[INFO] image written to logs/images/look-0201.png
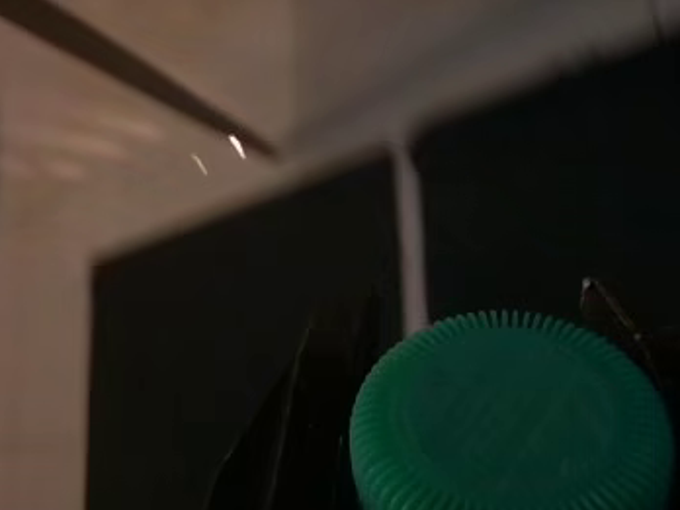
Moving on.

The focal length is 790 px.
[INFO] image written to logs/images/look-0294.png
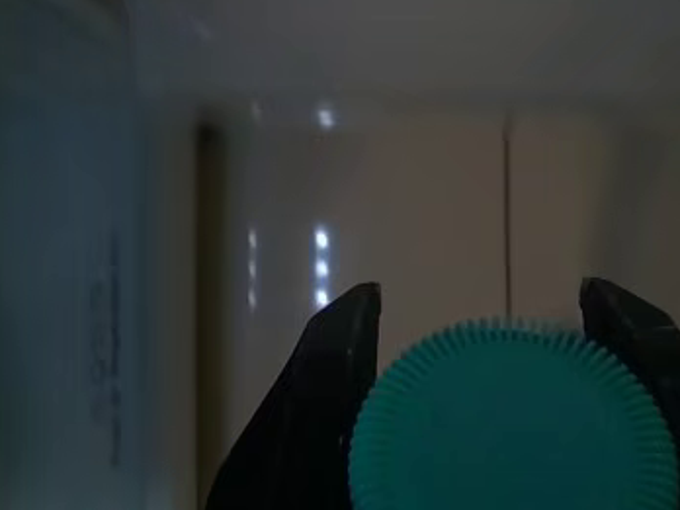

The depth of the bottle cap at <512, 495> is 0.065 m.
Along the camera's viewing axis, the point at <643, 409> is 0.069 m out.
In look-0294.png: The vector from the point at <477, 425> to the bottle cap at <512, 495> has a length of 0.007 m.
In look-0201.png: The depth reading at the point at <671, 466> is 0.064 m.
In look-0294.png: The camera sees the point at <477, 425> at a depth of 0.070 m.
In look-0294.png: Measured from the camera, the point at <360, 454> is 0.069 m away.
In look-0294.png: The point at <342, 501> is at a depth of 0.073 m.
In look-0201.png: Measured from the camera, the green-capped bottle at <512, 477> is 0.062 m away.
